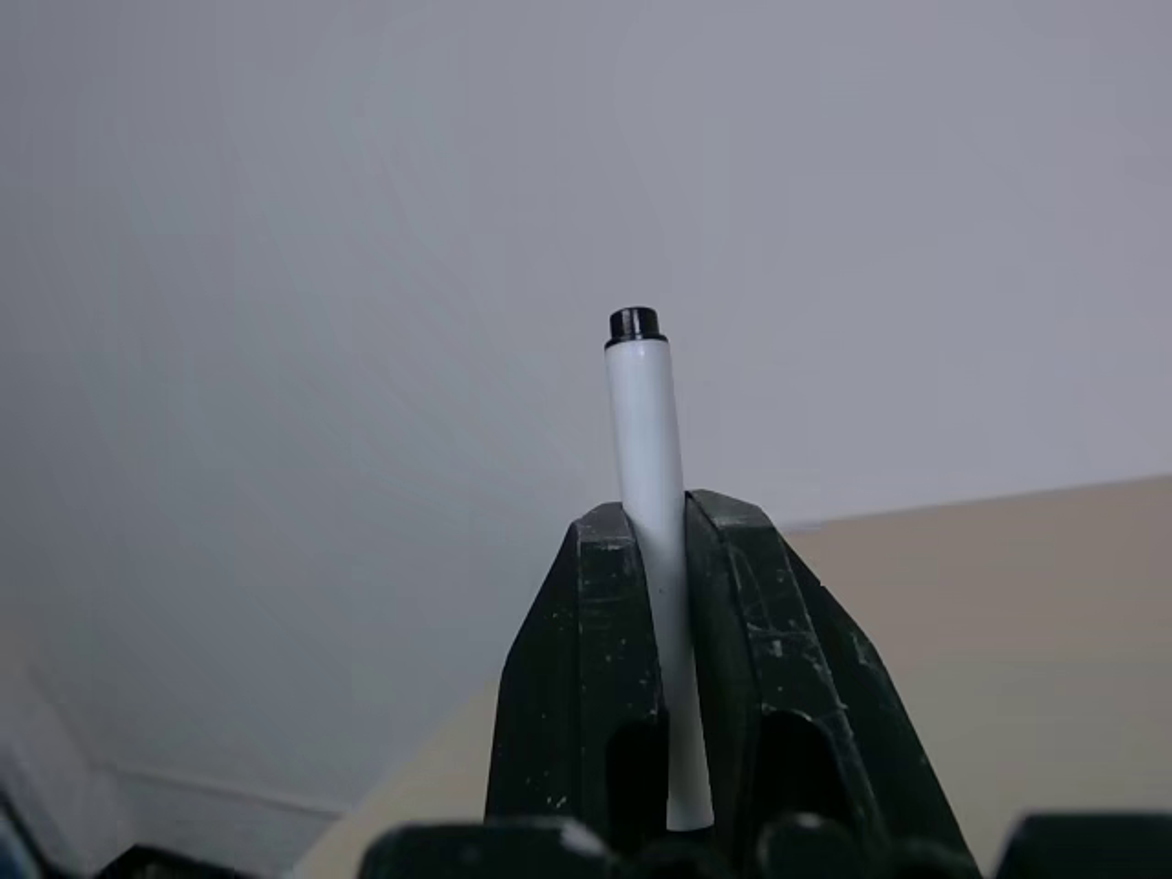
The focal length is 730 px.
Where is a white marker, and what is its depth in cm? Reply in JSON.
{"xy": [649, 477], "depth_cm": 9.1}
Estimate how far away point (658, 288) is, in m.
0.57
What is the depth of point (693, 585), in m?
0.08
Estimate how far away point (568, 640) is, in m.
0.07
